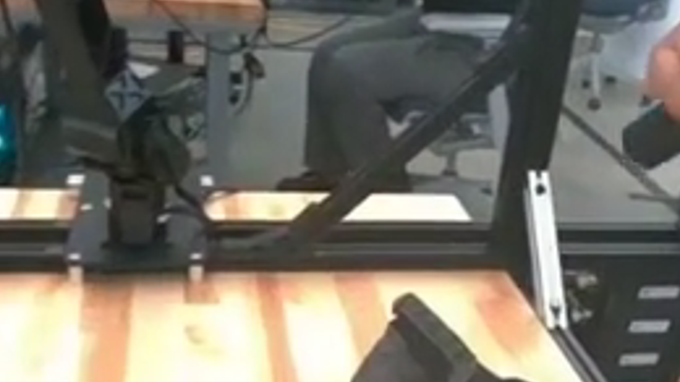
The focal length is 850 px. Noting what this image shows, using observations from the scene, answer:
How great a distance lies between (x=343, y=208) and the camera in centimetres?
80.6

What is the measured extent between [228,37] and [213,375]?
4.761 feet

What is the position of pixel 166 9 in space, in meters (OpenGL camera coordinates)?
(-0.376, 0.387, -1.908)

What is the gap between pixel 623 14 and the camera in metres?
3.872

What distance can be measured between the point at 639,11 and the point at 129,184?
3519 mm

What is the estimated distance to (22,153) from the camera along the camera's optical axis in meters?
2.395

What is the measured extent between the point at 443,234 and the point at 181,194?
10.48 inches

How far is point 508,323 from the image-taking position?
2.484 ft

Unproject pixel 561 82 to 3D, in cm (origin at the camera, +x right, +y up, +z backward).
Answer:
(19.8, 9.5, -77.5)

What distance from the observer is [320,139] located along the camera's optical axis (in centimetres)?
270.4

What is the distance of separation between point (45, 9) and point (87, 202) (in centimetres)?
24.8

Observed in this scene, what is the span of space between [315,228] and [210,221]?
0.375 feet

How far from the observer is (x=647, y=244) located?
0.884m

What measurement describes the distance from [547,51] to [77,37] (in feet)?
1.294

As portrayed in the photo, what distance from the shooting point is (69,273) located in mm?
775

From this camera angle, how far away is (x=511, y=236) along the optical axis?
83.3 cm

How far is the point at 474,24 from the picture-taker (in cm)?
239.3

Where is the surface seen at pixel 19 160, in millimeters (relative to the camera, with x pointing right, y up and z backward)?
(-886, 78, -2388)
